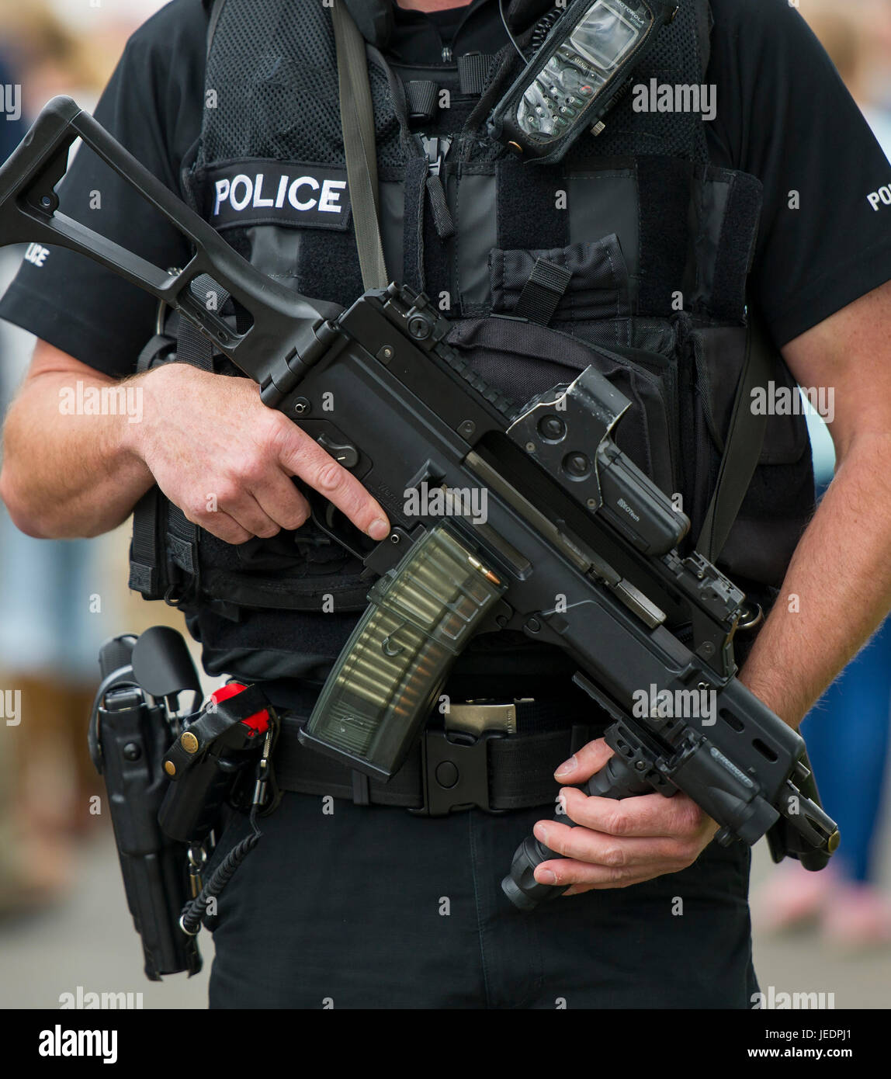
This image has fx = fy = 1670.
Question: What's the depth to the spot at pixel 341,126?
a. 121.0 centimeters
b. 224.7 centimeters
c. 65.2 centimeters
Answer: a

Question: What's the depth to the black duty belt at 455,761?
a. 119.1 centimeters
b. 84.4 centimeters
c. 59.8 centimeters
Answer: a

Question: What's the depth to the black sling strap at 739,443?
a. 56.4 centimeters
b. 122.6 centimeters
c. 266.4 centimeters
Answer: b

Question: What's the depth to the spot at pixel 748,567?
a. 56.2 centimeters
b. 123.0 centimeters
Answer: b

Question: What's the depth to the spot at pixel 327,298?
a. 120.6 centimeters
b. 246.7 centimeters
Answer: a

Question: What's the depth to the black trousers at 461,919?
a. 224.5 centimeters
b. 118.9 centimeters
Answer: b

